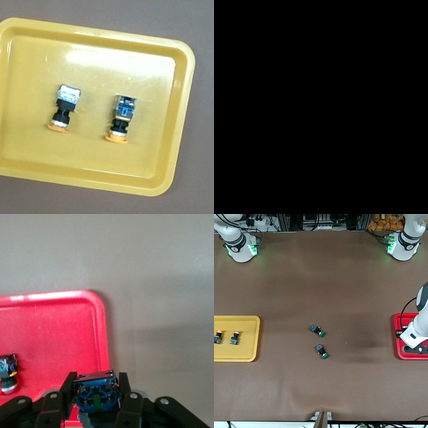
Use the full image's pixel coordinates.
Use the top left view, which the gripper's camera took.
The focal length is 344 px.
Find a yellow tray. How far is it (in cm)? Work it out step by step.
Pixel: (8, 96)
Endpoints: (74, 186), (96, 29)
Span in pixels = √((96 - 74)² + (186 - 29)²) = 159 px
Real span ≈ 26.5 cm
Distance = focal length · real span / span in pixels = 344 · 26.5 / 159 = 57.3 cm
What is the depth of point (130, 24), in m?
0.57
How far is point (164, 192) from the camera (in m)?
0.61
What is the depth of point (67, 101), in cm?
56.6
